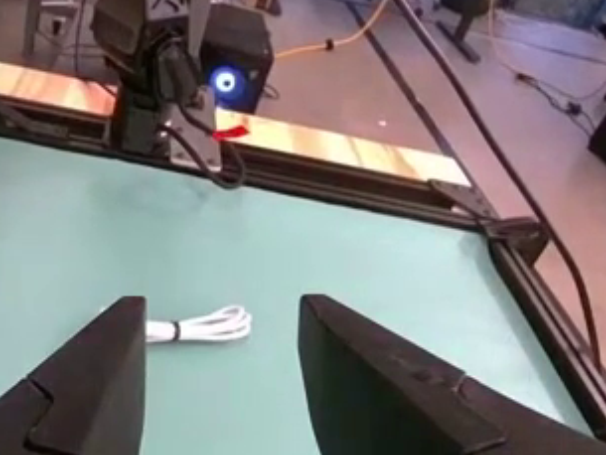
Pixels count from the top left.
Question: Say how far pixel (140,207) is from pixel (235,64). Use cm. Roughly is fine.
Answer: About 147 cm.

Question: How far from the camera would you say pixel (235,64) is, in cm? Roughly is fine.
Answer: About 194 cm.

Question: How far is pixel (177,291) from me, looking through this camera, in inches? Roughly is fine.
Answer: About 19 in.

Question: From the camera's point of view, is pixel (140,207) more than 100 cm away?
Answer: No.

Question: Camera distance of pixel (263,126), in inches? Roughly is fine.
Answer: About 29 in.

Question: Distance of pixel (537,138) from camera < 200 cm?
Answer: No.

